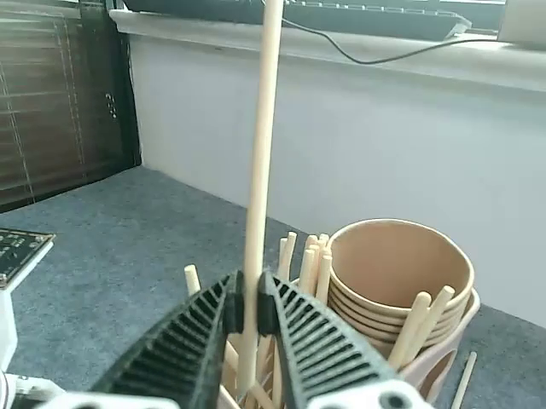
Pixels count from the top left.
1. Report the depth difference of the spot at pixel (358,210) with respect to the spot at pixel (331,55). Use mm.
87 millimetres
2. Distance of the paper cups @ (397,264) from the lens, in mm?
255 millimetres
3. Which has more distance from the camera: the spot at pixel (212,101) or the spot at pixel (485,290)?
the spot at pixel (212,101)
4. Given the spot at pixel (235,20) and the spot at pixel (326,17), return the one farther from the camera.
the spot at pixel (235,20)
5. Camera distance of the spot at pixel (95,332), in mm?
389 millimetres
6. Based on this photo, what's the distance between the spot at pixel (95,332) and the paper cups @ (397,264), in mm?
309 millimetres
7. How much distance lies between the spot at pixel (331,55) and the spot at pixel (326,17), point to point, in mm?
41 millimetres
